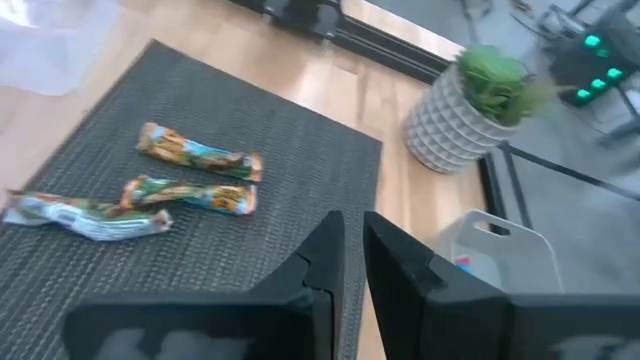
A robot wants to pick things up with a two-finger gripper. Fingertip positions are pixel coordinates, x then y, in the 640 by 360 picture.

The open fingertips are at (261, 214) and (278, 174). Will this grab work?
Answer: No

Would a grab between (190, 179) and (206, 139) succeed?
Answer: Yes

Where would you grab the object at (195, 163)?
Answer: [[194, 176], [207, 143]]

